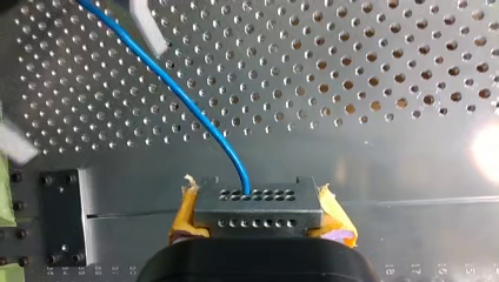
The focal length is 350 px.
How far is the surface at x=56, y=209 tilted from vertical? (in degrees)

87°

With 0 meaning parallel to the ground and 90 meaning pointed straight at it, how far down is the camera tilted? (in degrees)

76°

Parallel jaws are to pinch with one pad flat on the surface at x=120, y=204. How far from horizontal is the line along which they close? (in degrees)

90°

